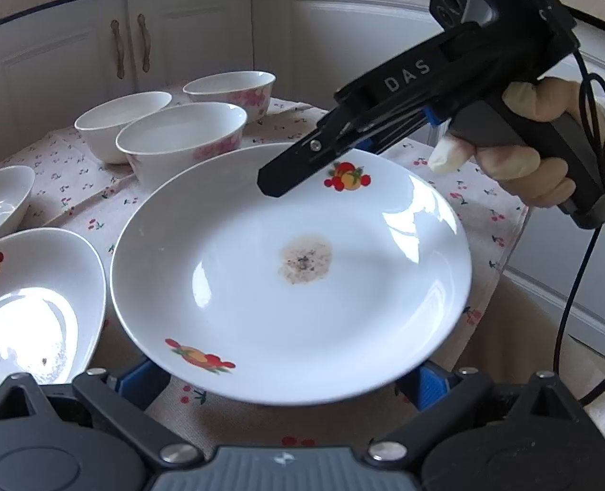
Q: Less than 0.4 m from the camera: is that where pixel column 336, row 31 is?
A: No.
Q: Tell me the distance from the viewpoint to pixel column 354, row 34. [meters]
A: Approx. 0.720 m.
Q: pixel column 408, row 449 further from lens than pixel column 586, row 329
A: No.
Q: Range to pixel column 508, row 73? [meters]
A: Approx. 0.146 m.
